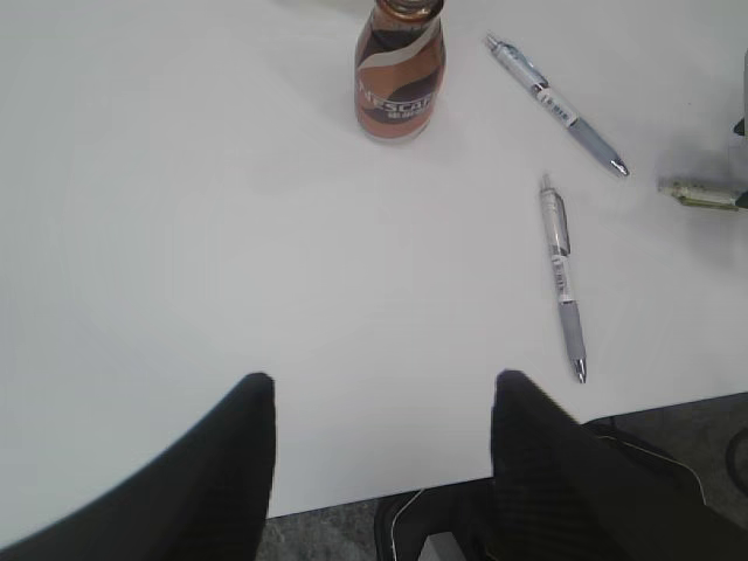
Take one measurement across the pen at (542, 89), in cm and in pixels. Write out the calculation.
True span ≈ 15.1 cm
Edge pixels: (487, 34), (628, 175)
Span in pixels = √((628 − 487)² + (175 − 34)²) = 199 px
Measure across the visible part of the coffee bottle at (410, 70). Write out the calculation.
True span ≈ 5.3 cm
Edge pixels: (355, 70), (443, 70)
Span in pixels = 443 − 355 = 88 px
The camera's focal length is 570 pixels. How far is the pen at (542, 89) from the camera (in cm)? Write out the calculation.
Depth = focal length × true span / span in pixels = 570 × 15.1 / 199 = 43.3 cm
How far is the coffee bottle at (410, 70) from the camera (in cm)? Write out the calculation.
Depth = focal length × true span / span in pixels = 570 × 5.3 / 88 = 34.3 cm
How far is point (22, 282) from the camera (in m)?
0.394
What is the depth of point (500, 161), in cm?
42.8
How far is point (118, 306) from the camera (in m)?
0.392
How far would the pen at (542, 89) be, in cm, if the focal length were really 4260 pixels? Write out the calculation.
Depth = focal length × true span / span in pixels = 4260 × 15.1 / 199 = 323.2 cm
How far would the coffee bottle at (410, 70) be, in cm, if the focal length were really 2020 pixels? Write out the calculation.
Depth = focal length × true span / span in pixels = 2020 × 5.3 / 88 = 121.7 cm
